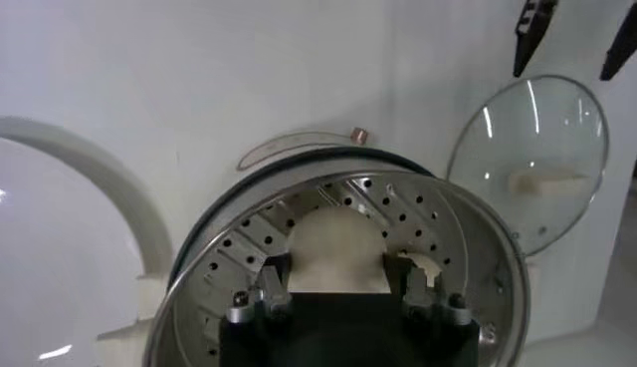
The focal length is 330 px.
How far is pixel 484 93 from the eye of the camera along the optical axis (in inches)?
17.27

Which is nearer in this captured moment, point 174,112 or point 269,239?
point 269,239

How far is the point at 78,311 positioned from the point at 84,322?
16mm

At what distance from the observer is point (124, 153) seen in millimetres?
355

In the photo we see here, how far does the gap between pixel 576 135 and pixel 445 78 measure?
247 mm

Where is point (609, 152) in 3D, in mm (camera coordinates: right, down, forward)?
(460, -52, 517)

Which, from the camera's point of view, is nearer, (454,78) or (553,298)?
(454,78)

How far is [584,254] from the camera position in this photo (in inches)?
22.64

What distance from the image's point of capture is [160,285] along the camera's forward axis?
0.274 meters

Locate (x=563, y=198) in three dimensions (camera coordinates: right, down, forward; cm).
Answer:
(38.9, 2.2, 52.1)

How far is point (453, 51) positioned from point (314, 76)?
7.26 inches

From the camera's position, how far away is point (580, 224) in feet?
1.804

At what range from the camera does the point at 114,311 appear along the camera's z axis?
0.387 m

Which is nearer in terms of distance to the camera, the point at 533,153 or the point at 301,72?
the point at 301,72

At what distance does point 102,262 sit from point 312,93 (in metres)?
0.309

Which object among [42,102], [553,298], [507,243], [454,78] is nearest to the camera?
[507,243]

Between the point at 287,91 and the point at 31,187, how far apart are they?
0.940 feet

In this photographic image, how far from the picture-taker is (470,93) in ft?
1.422

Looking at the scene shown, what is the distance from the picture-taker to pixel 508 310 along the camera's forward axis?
27.9cm

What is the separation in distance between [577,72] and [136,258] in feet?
2.073

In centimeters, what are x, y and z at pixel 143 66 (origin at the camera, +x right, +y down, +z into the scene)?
(-18.5, -12.3, 33.6)

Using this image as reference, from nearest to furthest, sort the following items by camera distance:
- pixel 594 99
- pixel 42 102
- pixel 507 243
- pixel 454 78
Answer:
1. pixel 507 243
2. pixel 42 102
3. pixel 454 78
4. pixel 594 99

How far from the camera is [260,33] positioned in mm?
353
